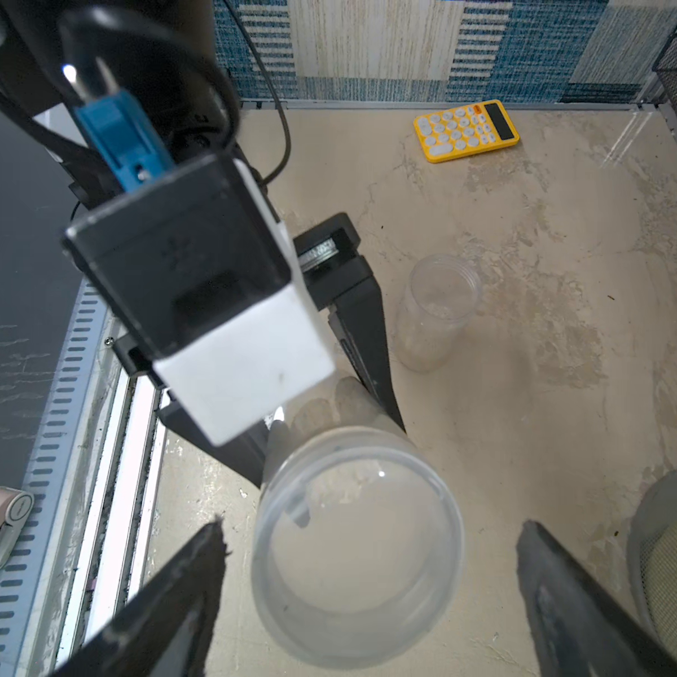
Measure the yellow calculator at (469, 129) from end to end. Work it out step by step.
True span ~ 14.0 cm
Opposite edges: (420, 141), (510, 120)
Span in the image = sqrt((510 - 420)**2 + (141 - 120)**2) = 92 px
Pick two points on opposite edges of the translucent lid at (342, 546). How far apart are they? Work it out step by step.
True span ~ 5.3 cm
Opposite edges: (254, 539), (462, 556)
Span in the image = sqrt((462 - 254)**2 + (556 - 539)**2) = 209 px
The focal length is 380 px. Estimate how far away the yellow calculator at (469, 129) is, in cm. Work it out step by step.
Distance from the camera = focal length * true span / span in the image = 380 * 14.0 / 92 = 57.8 cm
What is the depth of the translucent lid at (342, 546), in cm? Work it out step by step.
Distance from the camera = focal length * true span / span in the image = 380 * 5.3 / 209 = 9.6 cm
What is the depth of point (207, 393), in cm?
7.2
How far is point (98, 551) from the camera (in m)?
0.356
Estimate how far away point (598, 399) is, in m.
0.423
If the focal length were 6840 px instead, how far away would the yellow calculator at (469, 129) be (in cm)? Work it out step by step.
Distance from the camera = focal length * true span / span in the image = 6840 * 14.0 / 92 = 1040.9 cm
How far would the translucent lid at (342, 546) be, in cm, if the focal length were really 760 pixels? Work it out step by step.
Distance from the camera = focal length * true span / span in the image = 760 * 5.3 / 209 = 19.3 cm
